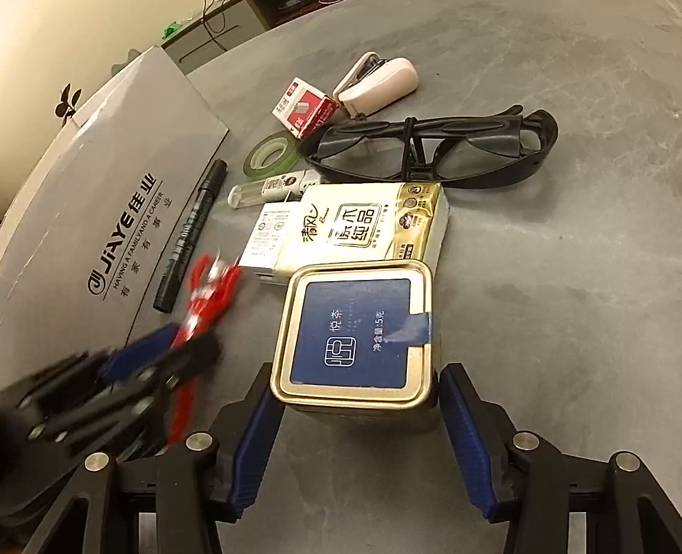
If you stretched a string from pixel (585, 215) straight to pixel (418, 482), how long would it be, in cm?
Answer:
14.0 centimetres or so.
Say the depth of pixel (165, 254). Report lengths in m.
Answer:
Roughly 0.277 metres.
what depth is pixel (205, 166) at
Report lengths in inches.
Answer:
12.6 inches from the camera.
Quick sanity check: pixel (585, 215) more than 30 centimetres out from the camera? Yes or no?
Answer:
no
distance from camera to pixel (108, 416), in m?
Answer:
0.114 metres from the camera.
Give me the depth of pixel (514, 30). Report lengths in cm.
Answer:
Approximately 23.6 centimetres.
